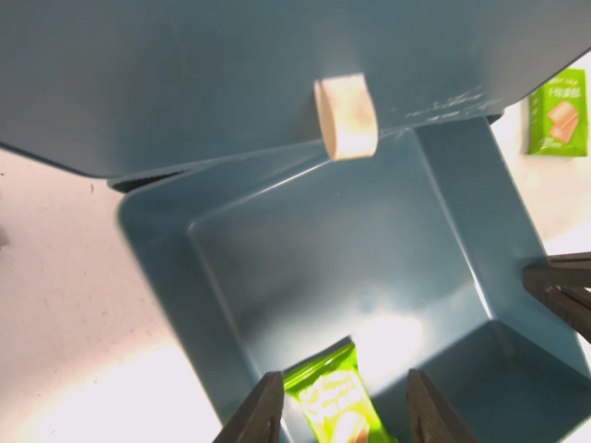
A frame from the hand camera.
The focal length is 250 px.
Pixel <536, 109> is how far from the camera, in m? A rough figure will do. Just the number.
0.19
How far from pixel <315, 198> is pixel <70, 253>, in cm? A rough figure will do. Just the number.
17
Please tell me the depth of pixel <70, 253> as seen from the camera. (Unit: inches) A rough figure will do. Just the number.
7
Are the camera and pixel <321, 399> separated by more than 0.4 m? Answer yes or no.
no
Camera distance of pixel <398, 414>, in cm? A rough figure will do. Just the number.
17
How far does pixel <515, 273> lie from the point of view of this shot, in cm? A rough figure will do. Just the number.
15
